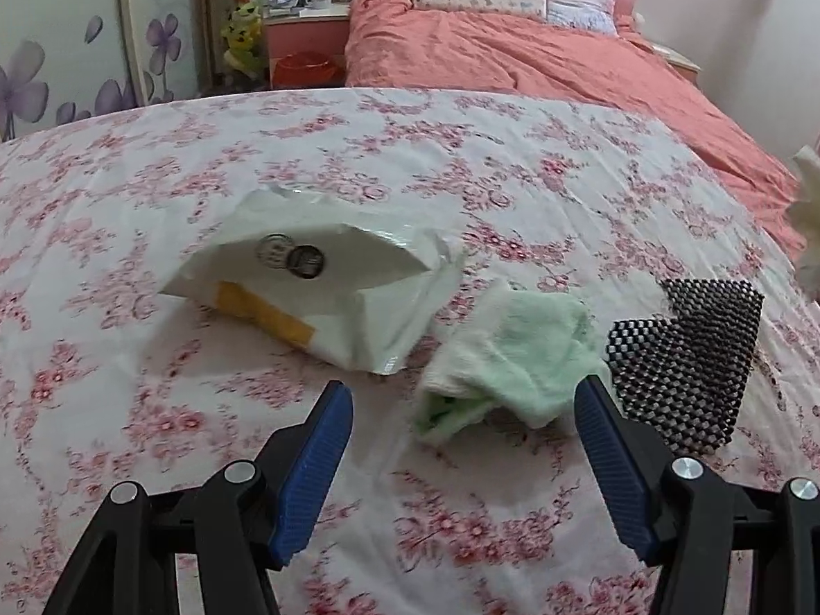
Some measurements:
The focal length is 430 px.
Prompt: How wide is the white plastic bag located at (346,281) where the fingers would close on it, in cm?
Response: 7 centimeters.

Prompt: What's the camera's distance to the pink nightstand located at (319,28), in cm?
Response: 165 centimeters.

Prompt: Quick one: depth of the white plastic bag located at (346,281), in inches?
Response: 7 inches.

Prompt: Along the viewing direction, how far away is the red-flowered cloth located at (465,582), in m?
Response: 0.12 meters.

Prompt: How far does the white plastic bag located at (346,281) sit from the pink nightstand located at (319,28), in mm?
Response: 1974 millimeters.

